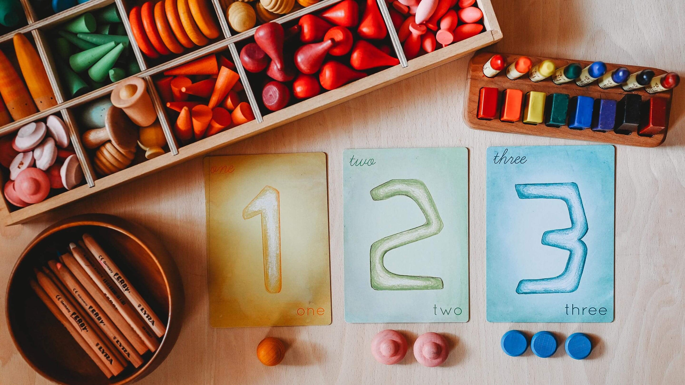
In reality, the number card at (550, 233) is 11 centimetres wide.
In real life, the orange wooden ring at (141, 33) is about 4 centimetres long.
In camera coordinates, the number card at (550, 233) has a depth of 45 centimetres.
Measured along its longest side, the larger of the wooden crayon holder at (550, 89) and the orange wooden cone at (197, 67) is the wooden crayon holder.
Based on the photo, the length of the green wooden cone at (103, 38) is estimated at 4 centimetres.
